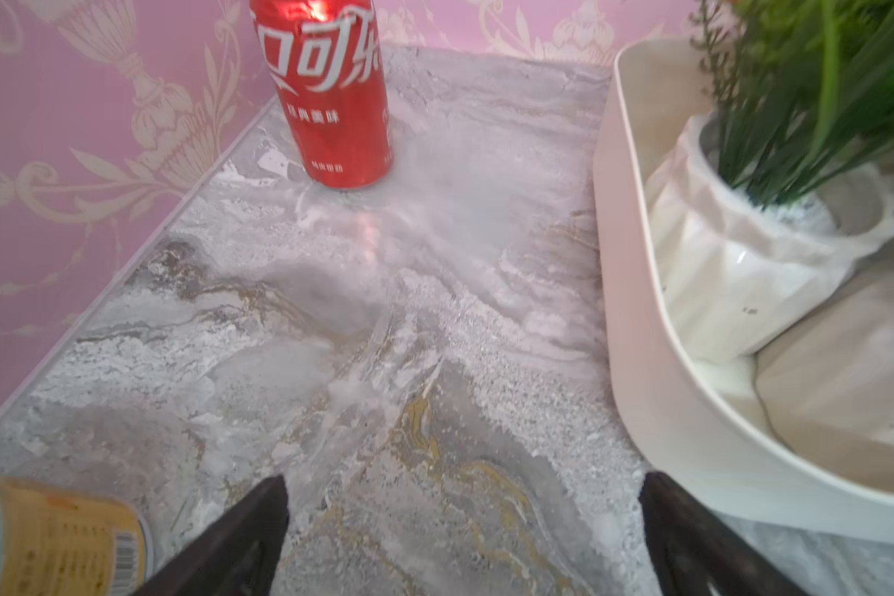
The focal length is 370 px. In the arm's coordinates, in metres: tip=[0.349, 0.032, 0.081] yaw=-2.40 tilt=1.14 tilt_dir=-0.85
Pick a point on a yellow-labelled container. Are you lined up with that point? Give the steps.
Yellow-labelled container: at (48, 549)
Spot straight below the gripper: (460, 527)
Gap right in the picture ≈ -0.120 m
Gap up in the picture ≈ -0.010 m
Picture right, in the arm's axes = (cos(yaw), sin(yaw)) = (cos(-2.40), sin(-2.40)) = (-0.737, -0.675)
Picture up, in the arm's axes = (-sin(yaw), cos(yaw)) = (0.675, -0.737)
Move = gap right × picture right + gap up × picture up = -0.120 × (-0.737, -0.675) + (-0.010) × (0.675, -0.737) = (0.082, 0.088) m
New position = tip + move = (0.349, 0.032) + (0.082, 0.088) = (0.431, 0.120) m
Distance to move = √(0.082² + 0.088²) = 0.120 m
Lined up (within 0.02 m)? 0.120 ≥ 0.02, so no
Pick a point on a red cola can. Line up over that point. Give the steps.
Red cola can: at (312, 8)
Spot straight below the gripper: (460, 527)
Gap right in the picture ≈ -0.073 m
Gap up in the picture ≈ 0.187 m
Picture right, in the arm's axes = (cos(yaw), sin(yaw)) = (cos(-2.40), sin(-2.40)) = (-0.737, -0.675)
Picture up, in the arm's axes = (-sin(yaw), cos(yaw)) = (0.675, -0.737)
Move = gap right × picture right + gap up × picture up = -0.073 × (-0.737, -0.675) + 0.187 × (0.675, -0.737) = (0.180, -0.089) m
New position = tip + move = (0.349, 0.032) + (0.180, -0.089) = (0.529, -0.057) m
Distance to move = √(0.180² + (-0.089)²) = 0.201 m
Lined up before the move (within 0.02 m)? 0.201 ≥ 0.02, so no
